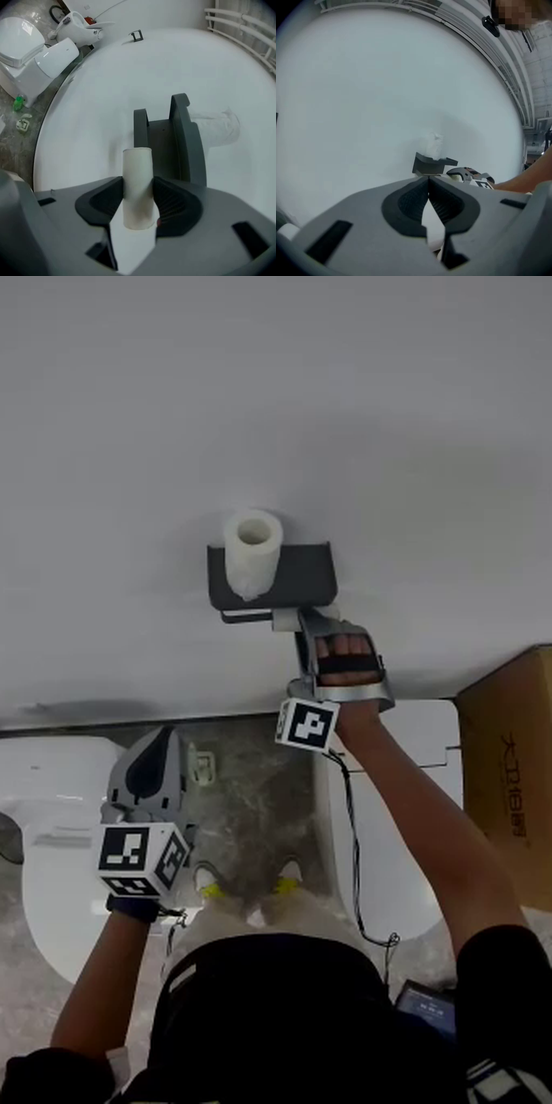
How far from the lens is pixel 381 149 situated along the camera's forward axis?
31.4 centimetres

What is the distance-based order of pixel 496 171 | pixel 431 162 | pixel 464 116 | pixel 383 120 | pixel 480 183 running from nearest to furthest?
pixel 480 183 < pixel 431 162 < pixel 383 120 < pixel 464 116 < pixel 496 171

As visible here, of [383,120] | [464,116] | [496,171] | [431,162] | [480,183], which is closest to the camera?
[480,183]

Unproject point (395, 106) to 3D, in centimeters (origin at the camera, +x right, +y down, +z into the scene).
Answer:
(-7.7, -13.0, 32.7)

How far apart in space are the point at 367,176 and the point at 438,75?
23.97 inches

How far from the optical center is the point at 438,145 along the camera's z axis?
11.54 inches

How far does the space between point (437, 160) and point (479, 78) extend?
85.0cm

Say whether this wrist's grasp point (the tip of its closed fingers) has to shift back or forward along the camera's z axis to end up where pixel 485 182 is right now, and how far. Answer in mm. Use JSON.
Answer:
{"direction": "forward", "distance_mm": 56}

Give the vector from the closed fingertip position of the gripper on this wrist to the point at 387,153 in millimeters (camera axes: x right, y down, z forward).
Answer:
(-130, 9, 212)

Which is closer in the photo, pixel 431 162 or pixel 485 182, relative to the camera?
pixel 485 182

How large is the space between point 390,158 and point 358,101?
0.263 metres

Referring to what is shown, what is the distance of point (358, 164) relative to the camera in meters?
0.289

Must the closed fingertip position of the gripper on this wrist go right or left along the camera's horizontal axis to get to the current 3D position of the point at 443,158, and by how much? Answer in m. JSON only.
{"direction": "right", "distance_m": 0.117}

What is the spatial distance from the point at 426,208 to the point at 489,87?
121.7 cm

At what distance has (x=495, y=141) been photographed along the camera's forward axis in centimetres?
54.3

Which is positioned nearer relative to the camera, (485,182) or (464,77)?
(485,182)

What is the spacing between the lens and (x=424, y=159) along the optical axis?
27.6 cm

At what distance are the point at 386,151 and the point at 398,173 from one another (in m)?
0.107

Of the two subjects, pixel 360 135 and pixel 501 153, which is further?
pixel 501 153

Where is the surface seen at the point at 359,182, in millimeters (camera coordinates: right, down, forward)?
(-226, 177, 287)

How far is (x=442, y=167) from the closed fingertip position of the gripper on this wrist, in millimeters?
315

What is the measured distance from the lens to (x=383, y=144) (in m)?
0.315

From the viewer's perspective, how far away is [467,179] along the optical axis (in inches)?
7.82

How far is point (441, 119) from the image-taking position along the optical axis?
0.381 metres

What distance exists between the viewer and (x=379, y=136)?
0.311 meters

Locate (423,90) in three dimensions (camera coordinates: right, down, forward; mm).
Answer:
(40, -229, 358)

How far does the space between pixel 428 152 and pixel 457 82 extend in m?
0.491
